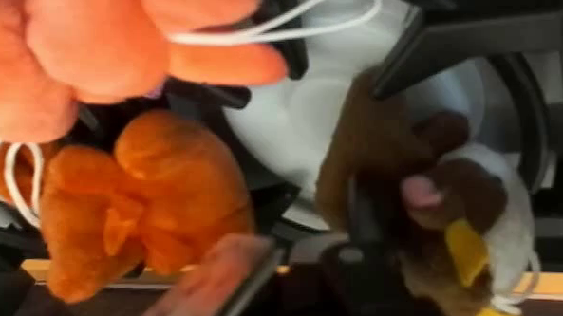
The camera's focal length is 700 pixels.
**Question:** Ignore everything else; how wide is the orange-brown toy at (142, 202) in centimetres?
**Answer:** 5.6

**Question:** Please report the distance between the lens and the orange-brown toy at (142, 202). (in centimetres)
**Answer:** 18.8

